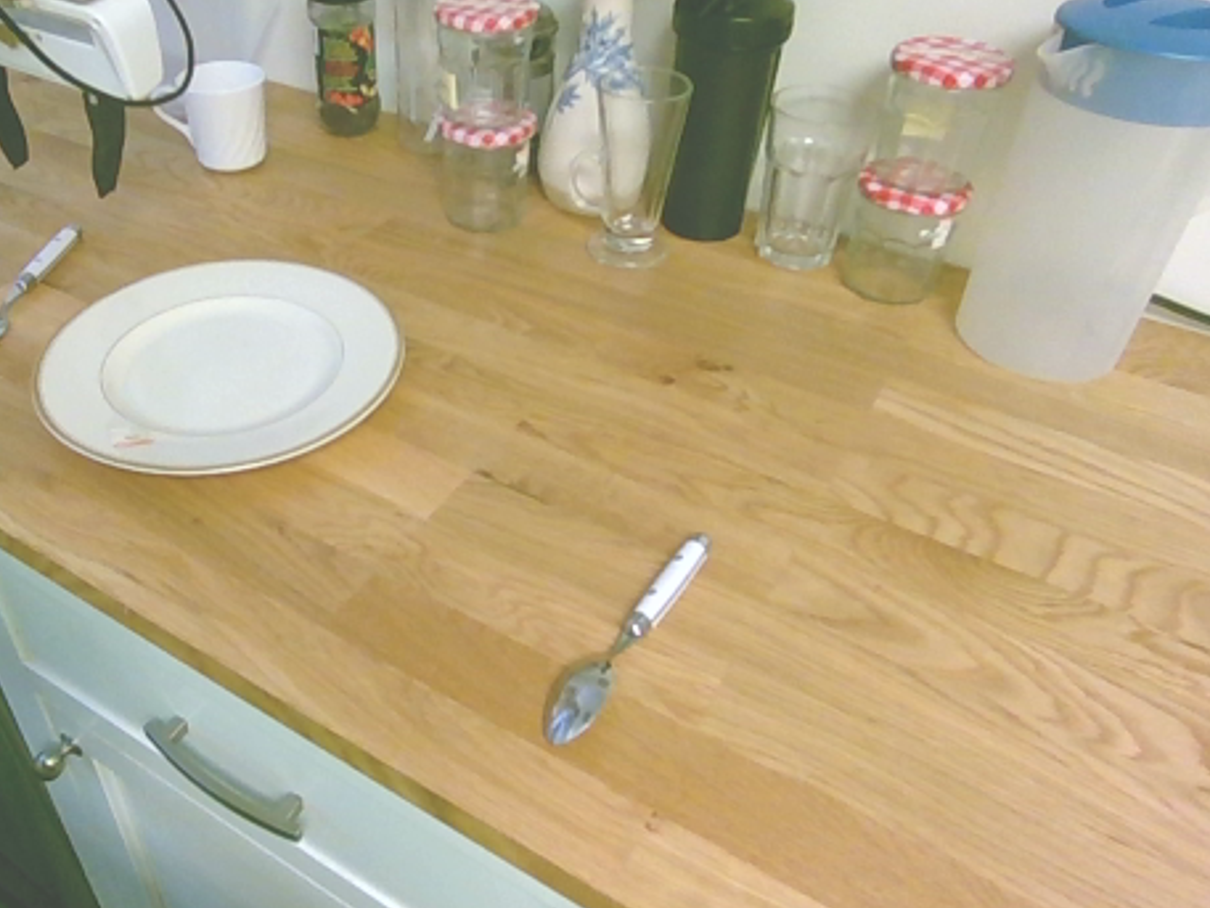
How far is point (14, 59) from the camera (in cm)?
75.7
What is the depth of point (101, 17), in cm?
68.8
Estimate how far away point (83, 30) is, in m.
0.715
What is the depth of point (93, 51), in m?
0.719
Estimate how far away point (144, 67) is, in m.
0.728
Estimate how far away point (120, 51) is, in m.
0.705
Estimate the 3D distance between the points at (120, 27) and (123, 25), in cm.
0.3
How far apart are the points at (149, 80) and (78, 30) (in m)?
0.055
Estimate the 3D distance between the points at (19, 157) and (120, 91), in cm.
16.4
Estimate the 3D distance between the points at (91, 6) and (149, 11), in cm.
4.6
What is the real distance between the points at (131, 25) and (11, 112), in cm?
17.3
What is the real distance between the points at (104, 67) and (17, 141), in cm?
15.6
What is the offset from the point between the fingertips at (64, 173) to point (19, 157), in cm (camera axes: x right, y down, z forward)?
-3.8, -1.4, 0.4
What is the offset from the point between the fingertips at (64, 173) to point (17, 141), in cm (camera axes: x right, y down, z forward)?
-3.6, -2.4, -0.5
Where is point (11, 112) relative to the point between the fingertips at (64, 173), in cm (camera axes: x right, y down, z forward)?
-3.4, -4.3, -2.1
